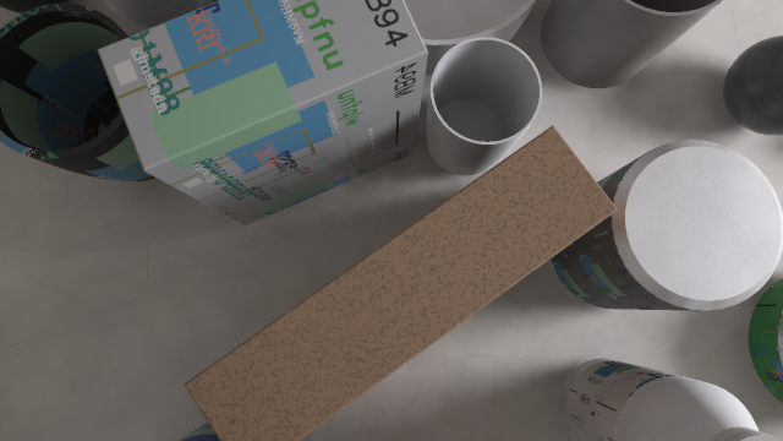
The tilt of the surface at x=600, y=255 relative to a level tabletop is 90 deg.
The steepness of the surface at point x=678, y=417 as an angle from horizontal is 64 deg.
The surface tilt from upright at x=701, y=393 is 26 deg.
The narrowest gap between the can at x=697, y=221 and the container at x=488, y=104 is 1.8in.
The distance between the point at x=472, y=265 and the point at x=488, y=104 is 6.3in.
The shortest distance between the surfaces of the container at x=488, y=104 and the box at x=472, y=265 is 0.4in.
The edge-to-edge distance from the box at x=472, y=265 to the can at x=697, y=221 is 0.2in.
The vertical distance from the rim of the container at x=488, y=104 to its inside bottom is 3.0in.
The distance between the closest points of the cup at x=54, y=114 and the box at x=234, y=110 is 0.4in.
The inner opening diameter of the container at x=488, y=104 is 2.0in.
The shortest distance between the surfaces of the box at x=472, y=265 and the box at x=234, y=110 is 1.8in.
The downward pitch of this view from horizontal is 82 deg.
